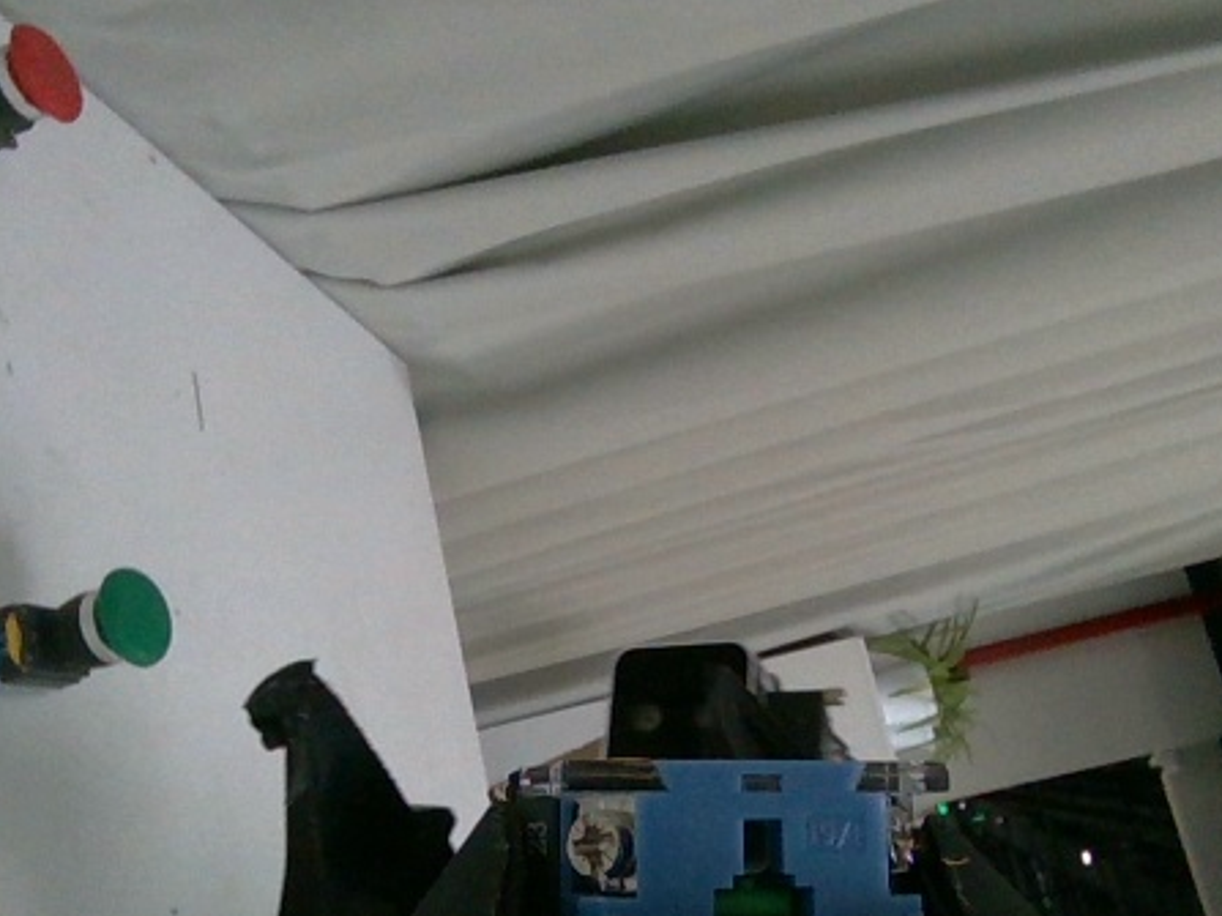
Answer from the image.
For a loop over y counting down from height-1 in top-left-origin pixel coordinates, which is reached first, the green-capped button located at <132, 616> or the red-capped button located at <42, 69>?
Answer: the green-capped button
If this photo were printed as a transparency, would the green-capped button located at <132, 616> appear on the left or right when viewed face-up?
Answer: left
Say someone nudges the green-capped button located at <132, 616> straight toward the middle of the picture. Would it slide right or left?
Answer: right
If you spun the picture half a turn, which of the red-capped button located at <42, 69> or the green-capped button located at <132, 616> would sit lower in the frame?
Answer: the red-capped button
